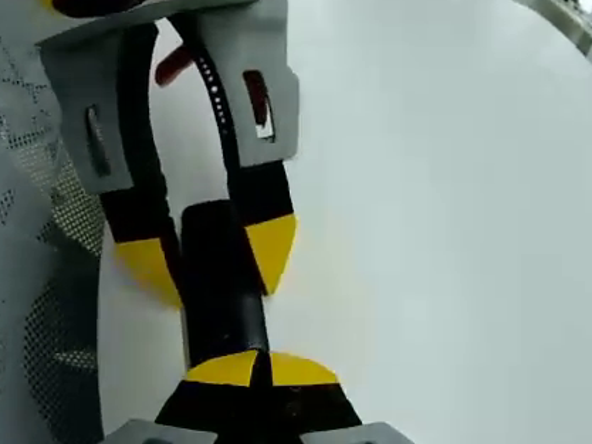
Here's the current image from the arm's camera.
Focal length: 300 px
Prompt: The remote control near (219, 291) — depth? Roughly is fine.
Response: approximately 15 cm

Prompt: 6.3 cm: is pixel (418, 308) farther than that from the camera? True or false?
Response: true

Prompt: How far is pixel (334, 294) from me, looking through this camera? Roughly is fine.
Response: approximately 16 cm

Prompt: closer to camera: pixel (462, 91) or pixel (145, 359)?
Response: pixel (145, 359)

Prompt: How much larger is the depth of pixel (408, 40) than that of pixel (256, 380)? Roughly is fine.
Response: approximately 20 cm

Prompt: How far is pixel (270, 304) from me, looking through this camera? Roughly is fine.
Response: approximately 15 cm

